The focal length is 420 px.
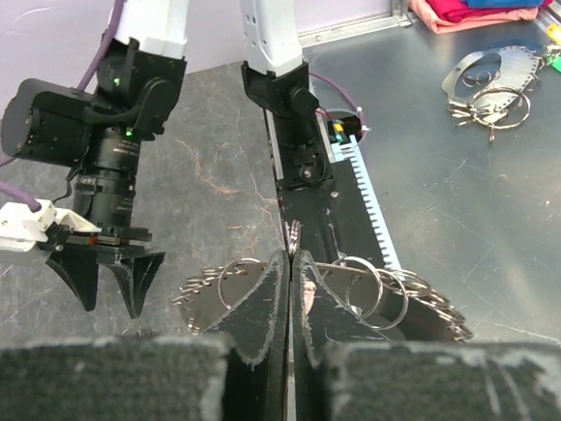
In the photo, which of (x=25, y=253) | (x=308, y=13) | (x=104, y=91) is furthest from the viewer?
(x=308, y=13)

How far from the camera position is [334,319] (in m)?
0.088

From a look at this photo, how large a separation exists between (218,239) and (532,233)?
15.53 inches

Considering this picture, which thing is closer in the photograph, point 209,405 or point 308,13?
point 209,405

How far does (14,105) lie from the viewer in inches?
14.37

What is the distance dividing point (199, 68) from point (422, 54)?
440mm

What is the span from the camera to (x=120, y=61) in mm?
393

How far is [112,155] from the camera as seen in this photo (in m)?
0.407

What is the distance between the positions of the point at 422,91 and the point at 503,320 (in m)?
0.395

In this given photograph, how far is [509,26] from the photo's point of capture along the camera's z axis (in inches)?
28.80

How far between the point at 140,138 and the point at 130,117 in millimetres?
35

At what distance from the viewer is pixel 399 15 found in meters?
0.815

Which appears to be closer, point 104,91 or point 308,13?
point 104,91

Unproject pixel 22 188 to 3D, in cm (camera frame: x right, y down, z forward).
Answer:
(-43.4, -3.8, 71.8)

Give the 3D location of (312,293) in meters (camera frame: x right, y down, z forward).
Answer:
(0.008, 0.021, 0.104)

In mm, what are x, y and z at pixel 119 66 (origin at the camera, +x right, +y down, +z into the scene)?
(-149, -134, 392)

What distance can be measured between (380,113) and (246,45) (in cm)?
25.2

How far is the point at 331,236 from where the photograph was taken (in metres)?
0.537

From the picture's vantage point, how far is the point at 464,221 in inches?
20.20

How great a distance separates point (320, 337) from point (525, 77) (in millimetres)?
700

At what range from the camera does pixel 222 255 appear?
21.80 inches

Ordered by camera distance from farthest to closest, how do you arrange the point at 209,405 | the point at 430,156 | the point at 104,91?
the point at 430,156, the point at 104,91, the point at 209,405

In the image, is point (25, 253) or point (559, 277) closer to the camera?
point (25, 253)
